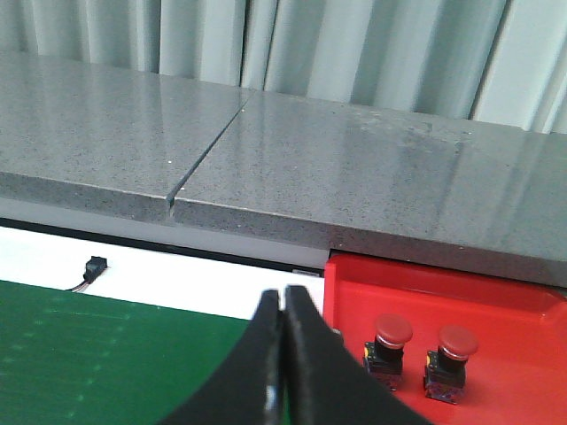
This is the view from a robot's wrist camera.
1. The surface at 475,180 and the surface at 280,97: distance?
0.54 m or so.
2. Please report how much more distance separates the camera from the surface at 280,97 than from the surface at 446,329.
Estimated 0.68 m.
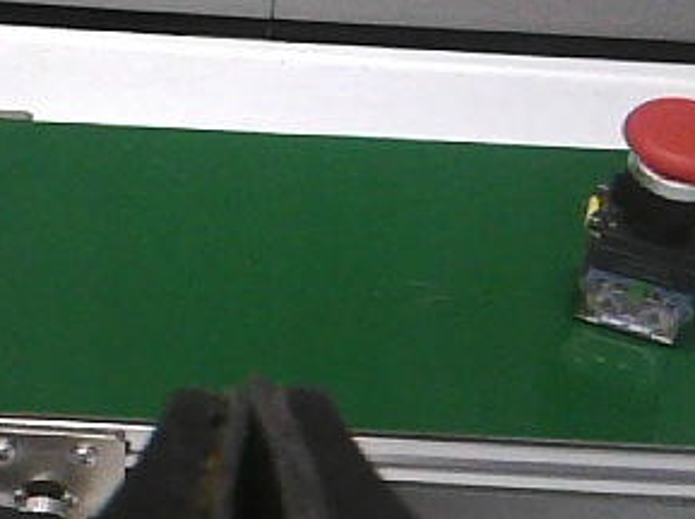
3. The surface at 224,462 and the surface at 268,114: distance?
0.51 m or so.
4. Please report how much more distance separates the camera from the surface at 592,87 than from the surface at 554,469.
Estimated 0.27 m.
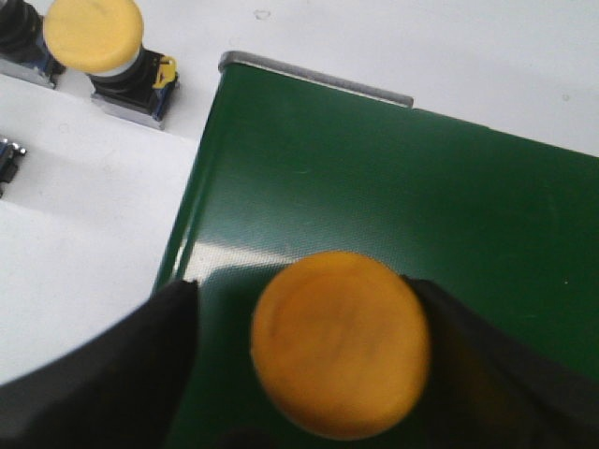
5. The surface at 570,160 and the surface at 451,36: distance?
0.12 m or so.
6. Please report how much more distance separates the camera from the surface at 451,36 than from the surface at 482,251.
Estimated 0.09 m.
